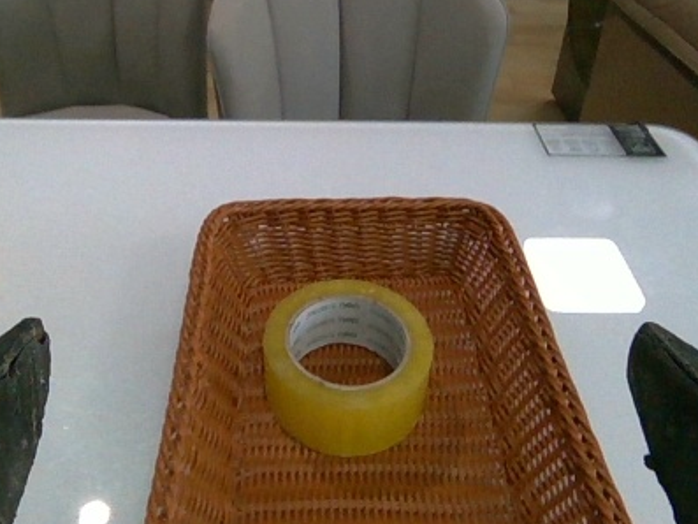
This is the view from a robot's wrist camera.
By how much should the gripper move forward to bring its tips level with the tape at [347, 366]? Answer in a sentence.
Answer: Counting only the direction the gripper points, the tape at [347, 366] is ahead of the jaw tips by 296 mm.
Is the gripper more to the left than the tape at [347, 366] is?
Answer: yes
